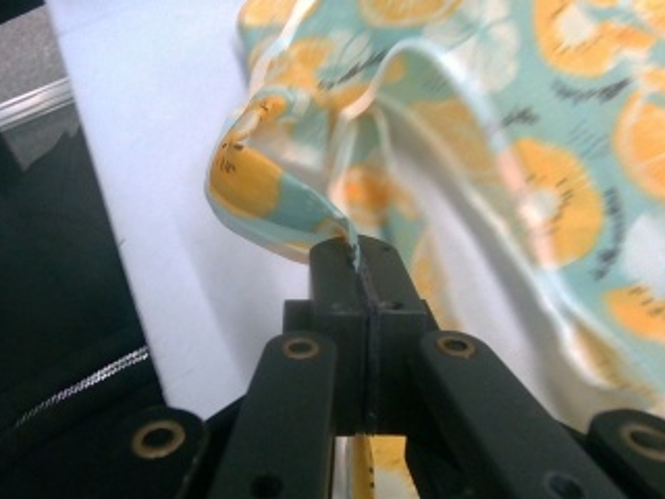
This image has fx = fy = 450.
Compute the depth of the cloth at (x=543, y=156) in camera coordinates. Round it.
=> Close to 0.17 metres.
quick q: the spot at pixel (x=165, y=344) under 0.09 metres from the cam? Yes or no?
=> No
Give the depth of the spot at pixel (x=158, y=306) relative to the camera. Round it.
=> Depth: 0.17 metres.
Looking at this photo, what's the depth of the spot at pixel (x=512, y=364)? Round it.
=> Approximately 0.16 metres.
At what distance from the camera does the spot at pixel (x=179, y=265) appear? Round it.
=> The camera is 0.18 metres from the spot at pixel (x=179, y=265).
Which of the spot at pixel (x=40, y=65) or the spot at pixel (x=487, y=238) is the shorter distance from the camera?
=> It's the spot at pixel (x=487, y=238).
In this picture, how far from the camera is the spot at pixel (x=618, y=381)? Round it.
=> Roughly 0.14 metres.
